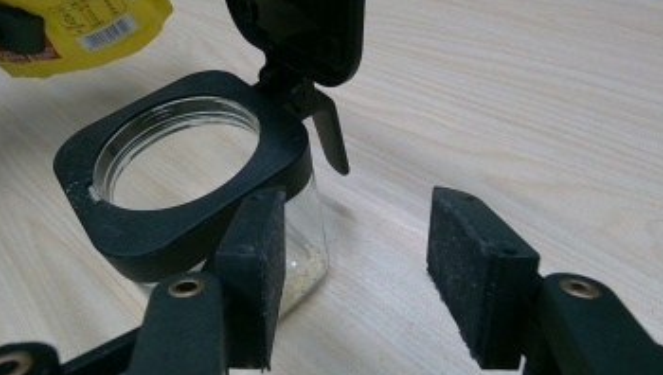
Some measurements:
- point [143, 101] z distance from camera: 15.7 cm
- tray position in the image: not in this picture
- point [322, 61] to point [499, 241] straight line: 8.3 cm
- pixel of the jar lid: [302, 14]
